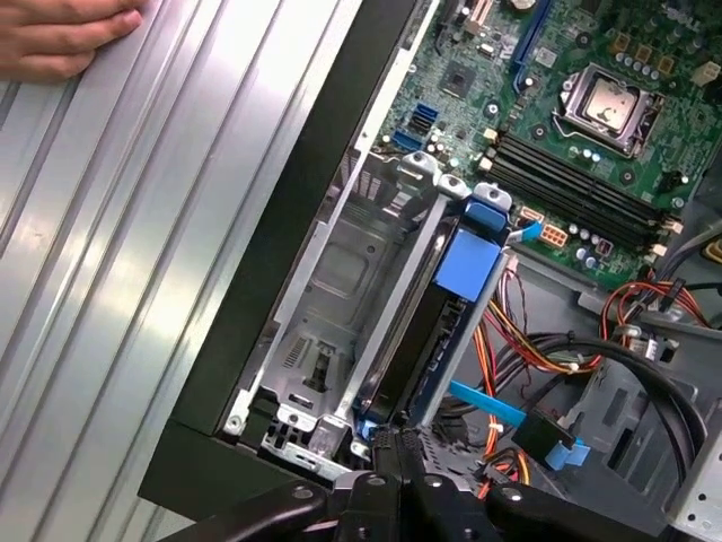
What's the depth of the silver drive cage seen at (337, 265) in this frame, in millimetres? Format: JSON
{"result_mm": 350}
Work out how far the silver drive cage seen at (337, 265) is from pixel (584, 372). Use millimetres. Format: JSON
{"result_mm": 192}
how far away is pixel (295, 360) from the camera in this shot
Use millimetres. Format: JSON
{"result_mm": 259}
Pick the farther one: pixel (584, 372) or pixel (348, 295). Format: JSON
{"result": "pixel (348, 295)"}
What's the distance from my viewpoint to pixel (519, 125), in millimetres? Format: JSON
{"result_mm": 334}
Has pixel (355, 495) got more than 70 mm of space between it and the camera? Format: JSON
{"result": true}
